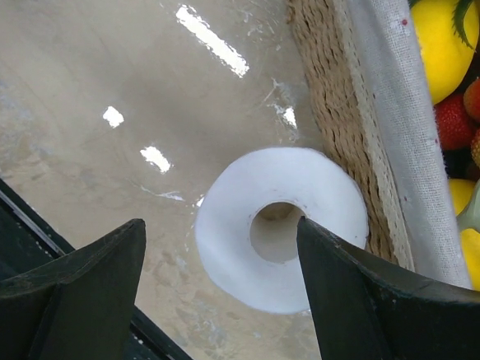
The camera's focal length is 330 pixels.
Q: Judging by the photo, are the gripper fingertips left of the bare white roll at (x=295, y=176) or right of it?
A: left
Q: With a reach of 5 cm from the fingertips, would the gripper be unable to touch the wicker basket at (x=354, y=33) without moving the arm?
A: yep
Q: To get the bare white roll at (x=295, y=176) onto the wicker basket at (x=354, y=33), is the required image direction down or up?
A: up
